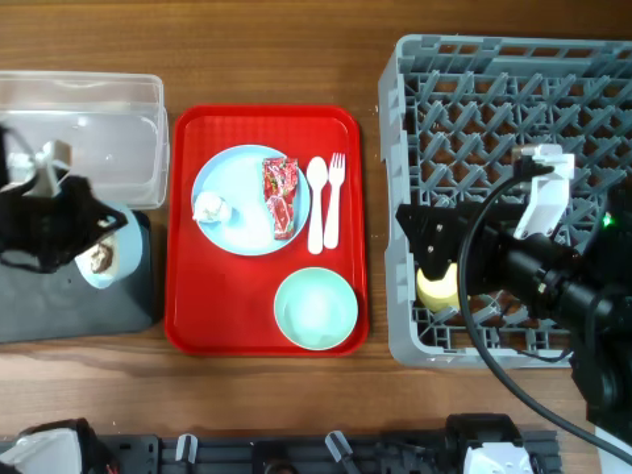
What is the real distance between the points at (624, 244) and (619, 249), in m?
0.006
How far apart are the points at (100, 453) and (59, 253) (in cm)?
25.5
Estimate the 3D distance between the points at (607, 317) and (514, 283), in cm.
8.6
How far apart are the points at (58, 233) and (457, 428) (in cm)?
50.5
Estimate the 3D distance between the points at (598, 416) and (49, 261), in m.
0.55
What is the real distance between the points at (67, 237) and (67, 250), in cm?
2.0
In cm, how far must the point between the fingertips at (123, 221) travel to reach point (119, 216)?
1.0
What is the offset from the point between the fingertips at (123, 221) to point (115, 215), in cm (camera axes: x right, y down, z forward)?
-0.7, -0.8, -1.3
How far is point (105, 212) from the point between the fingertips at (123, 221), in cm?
3.1
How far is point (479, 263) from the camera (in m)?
0.50
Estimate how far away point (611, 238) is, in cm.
41.5
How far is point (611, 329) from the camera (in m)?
0.42
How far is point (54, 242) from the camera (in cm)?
64.7
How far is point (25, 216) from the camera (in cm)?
61.0
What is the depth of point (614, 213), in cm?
40.9
